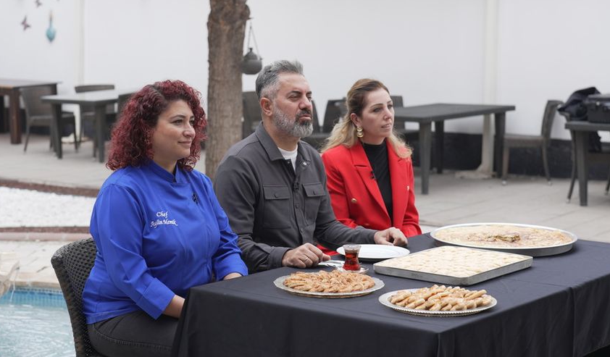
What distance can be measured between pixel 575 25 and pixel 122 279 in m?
8.53

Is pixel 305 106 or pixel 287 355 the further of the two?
pixel 305 106

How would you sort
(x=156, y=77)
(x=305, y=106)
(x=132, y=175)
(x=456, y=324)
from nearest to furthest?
1. (x=456, y=324)
2. (x=132, y=175)
3. (x=305, y=106)
4. (x=156, y=77)

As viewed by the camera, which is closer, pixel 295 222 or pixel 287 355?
pixel 287 355

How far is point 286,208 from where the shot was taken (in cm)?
406

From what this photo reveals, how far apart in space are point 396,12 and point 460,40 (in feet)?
3.12

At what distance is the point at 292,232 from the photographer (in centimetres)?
404

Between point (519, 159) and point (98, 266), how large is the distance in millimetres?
8655

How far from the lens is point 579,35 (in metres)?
10.7

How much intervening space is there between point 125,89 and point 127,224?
36.6ft

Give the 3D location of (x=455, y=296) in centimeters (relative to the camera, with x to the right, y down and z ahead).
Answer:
(44, 35, 287)

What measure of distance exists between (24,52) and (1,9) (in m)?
0.97

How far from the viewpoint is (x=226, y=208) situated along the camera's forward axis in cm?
390

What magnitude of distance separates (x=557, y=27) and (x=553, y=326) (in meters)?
8.25

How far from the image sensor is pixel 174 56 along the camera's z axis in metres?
14.3

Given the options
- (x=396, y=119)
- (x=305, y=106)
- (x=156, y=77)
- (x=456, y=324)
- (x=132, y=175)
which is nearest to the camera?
(x=456, y=324)

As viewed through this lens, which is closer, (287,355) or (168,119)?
(287,355)

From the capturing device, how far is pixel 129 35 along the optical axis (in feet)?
48.8

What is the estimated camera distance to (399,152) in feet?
15.8

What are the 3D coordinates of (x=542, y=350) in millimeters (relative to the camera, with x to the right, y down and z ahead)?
(771, 558, 3149)

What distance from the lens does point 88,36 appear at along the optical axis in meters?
15.4

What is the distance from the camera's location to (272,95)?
13.3 feet

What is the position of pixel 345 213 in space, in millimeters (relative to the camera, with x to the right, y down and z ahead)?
(198, 172, 4684)
